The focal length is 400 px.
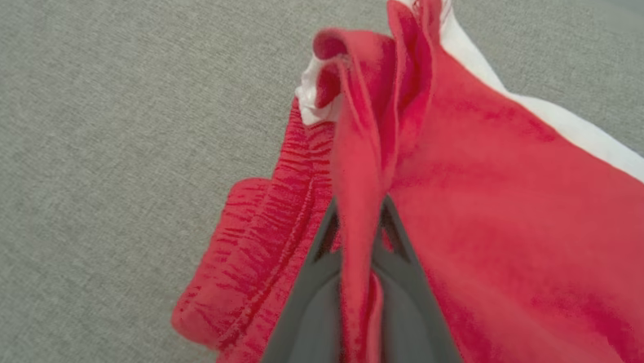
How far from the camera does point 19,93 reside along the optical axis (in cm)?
20.4

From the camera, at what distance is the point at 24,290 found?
16.7 centimetres

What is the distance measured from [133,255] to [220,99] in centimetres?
8.0

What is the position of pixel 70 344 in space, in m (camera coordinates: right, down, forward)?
(-0.096, 0.062, 0.159)

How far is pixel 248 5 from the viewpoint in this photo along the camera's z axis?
225mm

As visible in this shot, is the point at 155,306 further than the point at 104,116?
No

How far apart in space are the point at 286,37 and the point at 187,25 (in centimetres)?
5.4

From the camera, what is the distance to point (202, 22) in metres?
0.219

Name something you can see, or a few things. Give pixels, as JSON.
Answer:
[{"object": "elastic waistband", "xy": [248, 234]}, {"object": "red cloth", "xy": [518, 225]}]

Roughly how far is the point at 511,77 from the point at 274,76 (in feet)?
0.400

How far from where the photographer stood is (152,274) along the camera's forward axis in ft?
0.546

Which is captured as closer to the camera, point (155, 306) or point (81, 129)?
point (155, 306)

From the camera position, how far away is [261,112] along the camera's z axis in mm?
194

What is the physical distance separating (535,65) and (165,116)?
0.626ft

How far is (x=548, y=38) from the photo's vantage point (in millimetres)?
218

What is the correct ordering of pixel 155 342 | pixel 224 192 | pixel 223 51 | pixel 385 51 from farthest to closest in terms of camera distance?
pixel 223 51, pixel 224 192, pixel 155 342, pixel 385 51

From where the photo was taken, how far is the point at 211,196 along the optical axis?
0.583ft

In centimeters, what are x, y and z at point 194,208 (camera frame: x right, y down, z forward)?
(-5.4, 1.1, 17.6)
